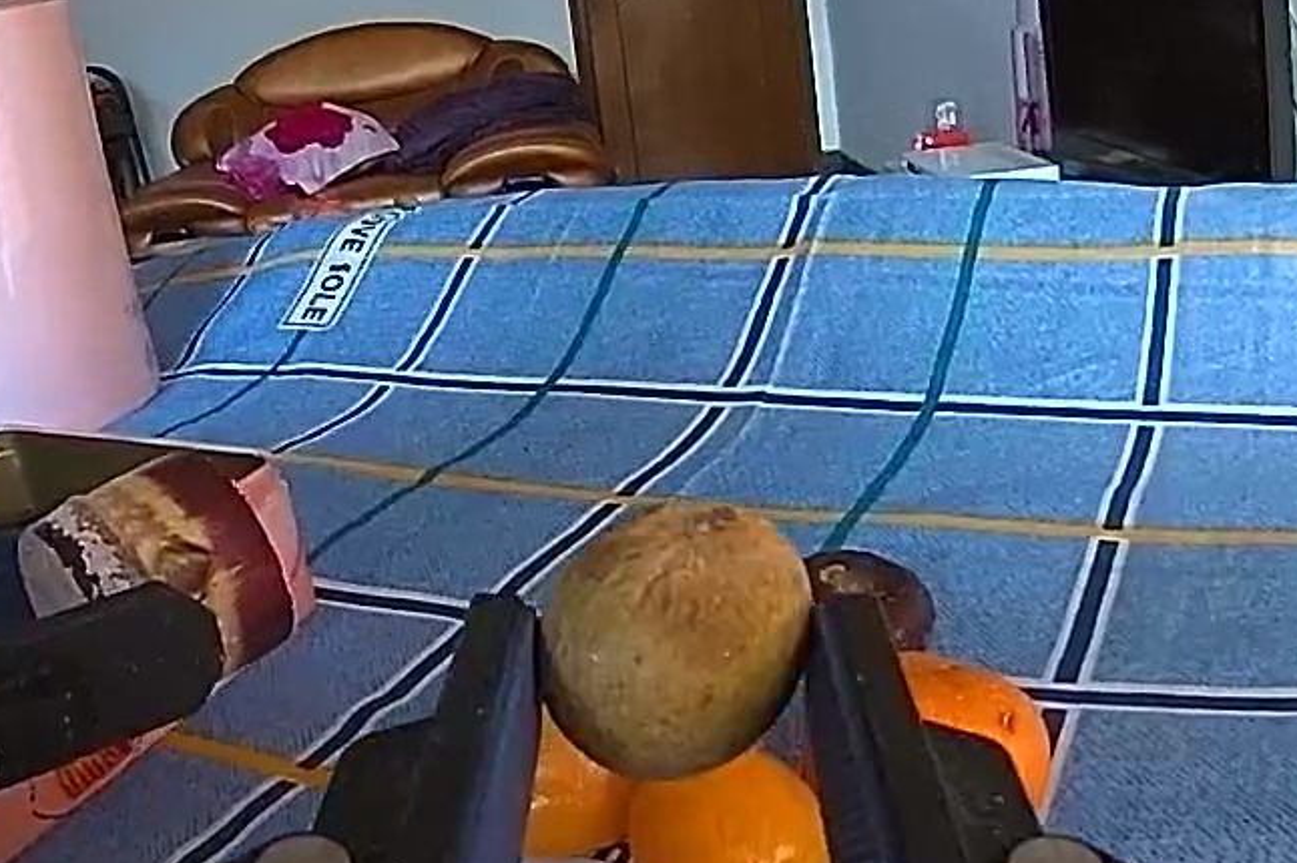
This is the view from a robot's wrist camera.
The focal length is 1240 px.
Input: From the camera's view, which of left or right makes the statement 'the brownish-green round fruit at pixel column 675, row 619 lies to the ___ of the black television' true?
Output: Left
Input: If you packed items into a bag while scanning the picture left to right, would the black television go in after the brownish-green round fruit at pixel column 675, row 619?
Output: Yes
